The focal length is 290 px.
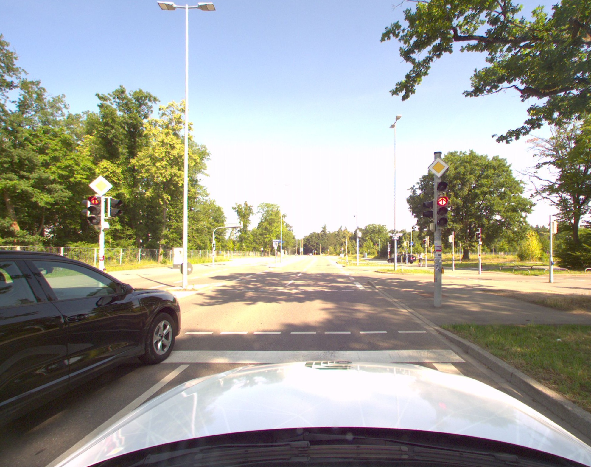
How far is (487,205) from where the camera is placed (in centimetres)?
4850

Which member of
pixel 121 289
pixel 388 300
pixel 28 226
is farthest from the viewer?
pixel 28 226

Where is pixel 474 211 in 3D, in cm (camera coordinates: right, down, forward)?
(2904, -360, 4439)

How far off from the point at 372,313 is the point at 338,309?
1070 millimetres

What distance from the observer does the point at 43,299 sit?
2.79 meters

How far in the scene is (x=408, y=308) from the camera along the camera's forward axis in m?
7.36

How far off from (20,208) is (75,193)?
4.08 metres

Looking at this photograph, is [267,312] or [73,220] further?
[73,220]

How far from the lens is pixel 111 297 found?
353cm

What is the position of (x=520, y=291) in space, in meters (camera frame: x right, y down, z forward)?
(8.55, 2.13, 10.01)

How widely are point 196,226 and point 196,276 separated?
3616cm

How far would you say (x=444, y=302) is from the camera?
8035mm

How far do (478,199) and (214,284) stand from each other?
43.6m

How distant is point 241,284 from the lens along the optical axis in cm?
1463

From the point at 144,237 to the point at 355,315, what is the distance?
41.0 m

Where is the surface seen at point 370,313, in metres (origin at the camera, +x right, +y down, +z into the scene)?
(1.86, 1.96, 6.89)

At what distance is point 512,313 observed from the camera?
633 cm

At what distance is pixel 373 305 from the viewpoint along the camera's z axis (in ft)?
26.1

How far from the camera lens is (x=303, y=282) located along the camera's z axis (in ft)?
50.0

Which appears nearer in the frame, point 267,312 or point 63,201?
point 267,312

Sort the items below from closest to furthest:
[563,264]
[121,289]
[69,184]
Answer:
1. [121,289]
2. [563,264]
3. [69,184]

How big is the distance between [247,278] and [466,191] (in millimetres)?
41284

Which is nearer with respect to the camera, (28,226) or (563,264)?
(563,264)
